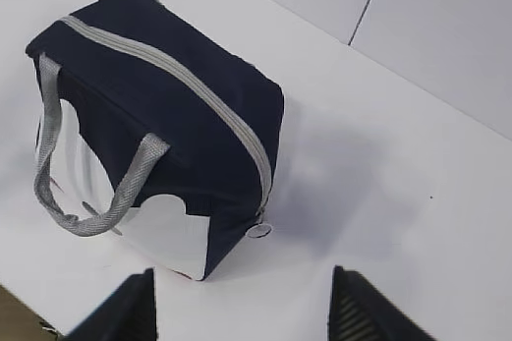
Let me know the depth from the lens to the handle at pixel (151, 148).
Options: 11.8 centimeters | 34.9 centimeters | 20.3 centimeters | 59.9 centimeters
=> 34.9 centimeters
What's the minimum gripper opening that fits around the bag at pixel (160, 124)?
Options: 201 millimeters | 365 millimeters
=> 201 millimeters
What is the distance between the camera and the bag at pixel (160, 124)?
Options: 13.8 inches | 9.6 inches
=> 13.8 inches
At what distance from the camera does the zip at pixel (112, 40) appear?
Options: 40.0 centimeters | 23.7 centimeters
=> 40.0 centimeters
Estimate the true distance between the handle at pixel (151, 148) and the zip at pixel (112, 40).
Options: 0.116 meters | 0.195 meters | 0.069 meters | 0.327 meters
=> 0.116 meters
